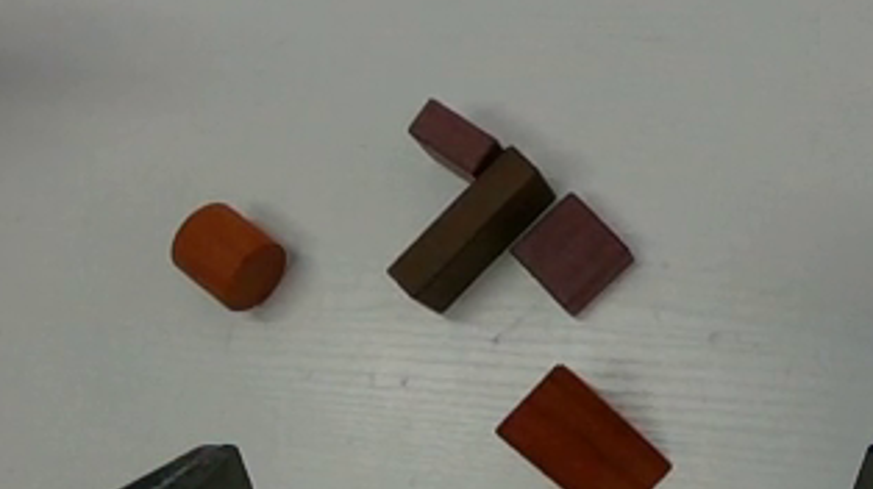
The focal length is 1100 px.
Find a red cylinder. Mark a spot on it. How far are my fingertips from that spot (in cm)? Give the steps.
Where the fingertips would meet: at (544, 471), depth: about 14.9 cm
Red cylinder: at (229, 254), depth: about 37.7 cm
Ahead = object depth - fingertip depth = 37.7 - 14.9 = 22.8 cm
Right of the fingertips: about -10.8 cm
Down from the fingertips: about -4.3 cm
Distance = sqrt(ahead^2 + right^2 + down^2) = sqrt(22.8^2 + (-10.8)^2 + (-4.3)^2) = 25.6 cm
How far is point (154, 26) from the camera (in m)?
0.44
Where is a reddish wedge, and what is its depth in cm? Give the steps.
Position in the image: (585, 445)
Edges: (554, 482), (617, 412)
Span in the image = sqrt((617 - 554)^2 + (482 - 412)^2) = 94 px
Physical span: about 3.0 cm
Distance from the camera = focal length * physical span / span in the image = 1100 * 3.0 / 94 = 35.1 cm
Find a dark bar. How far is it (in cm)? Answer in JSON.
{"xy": [471, 229], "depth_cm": 35.8}
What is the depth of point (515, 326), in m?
0.38
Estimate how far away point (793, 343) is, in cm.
35.8
